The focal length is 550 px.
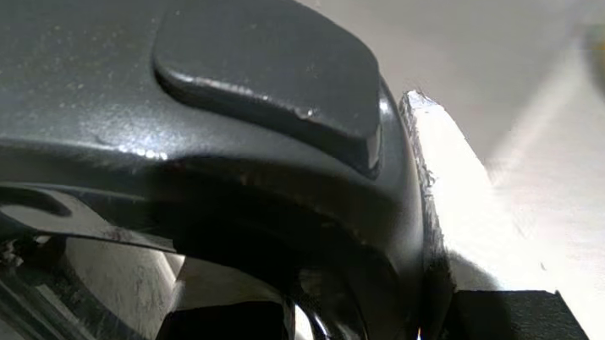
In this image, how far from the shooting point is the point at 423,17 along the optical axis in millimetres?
568

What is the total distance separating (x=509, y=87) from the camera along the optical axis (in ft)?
1.735

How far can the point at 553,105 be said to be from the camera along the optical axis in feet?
1.713

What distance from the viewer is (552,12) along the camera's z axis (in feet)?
1.781

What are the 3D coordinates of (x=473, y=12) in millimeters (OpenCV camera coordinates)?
(180, -167, 580)

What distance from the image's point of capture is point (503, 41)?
1.838 feet

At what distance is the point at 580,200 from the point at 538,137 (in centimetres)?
6.7

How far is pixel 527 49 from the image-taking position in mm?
557

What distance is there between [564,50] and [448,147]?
52.1 centimetres

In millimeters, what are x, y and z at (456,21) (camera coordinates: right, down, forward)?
(159, -154, 569)

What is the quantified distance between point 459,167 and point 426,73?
448mm

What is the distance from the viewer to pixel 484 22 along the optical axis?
0.573 m

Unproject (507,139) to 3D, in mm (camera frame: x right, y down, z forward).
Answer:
(182, -27, 495)

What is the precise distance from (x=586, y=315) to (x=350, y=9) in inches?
13.79

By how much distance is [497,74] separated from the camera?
53.7cm

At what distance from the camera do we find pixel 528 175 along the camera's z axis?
476 millimetres
